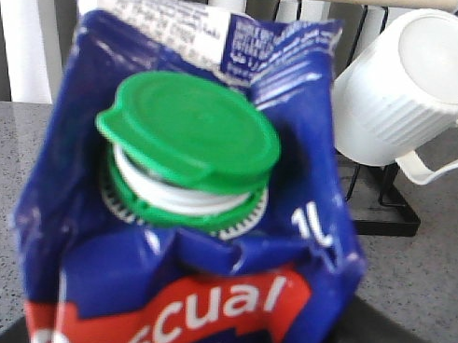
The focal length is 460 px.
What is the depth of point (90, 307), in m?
0.062
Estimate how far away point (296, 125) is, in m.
0.080
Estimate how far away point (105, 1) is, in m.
0.088
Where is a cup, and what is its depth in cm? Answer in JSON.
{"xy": [422, 80], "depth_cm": 27.7}
